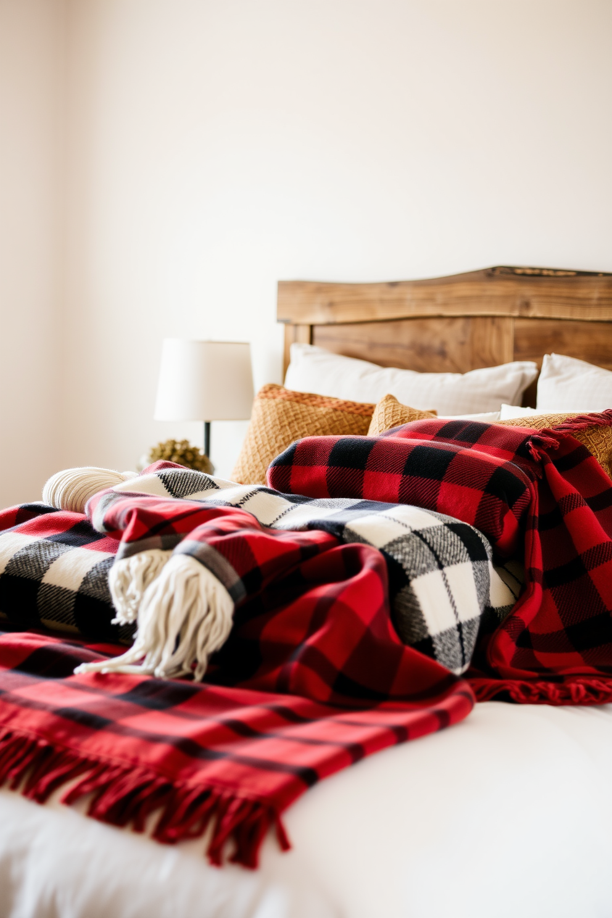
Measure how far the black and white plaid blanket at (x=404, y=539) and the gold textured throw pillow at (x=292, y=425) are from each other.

1.20 meters

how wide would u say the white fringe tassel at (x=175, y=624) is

0.13 meters

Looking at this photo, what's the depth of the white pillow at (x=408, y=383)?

3.37 meters

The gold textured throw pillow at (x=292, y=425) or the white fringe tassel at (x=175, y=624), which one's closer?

The white fringe tassel

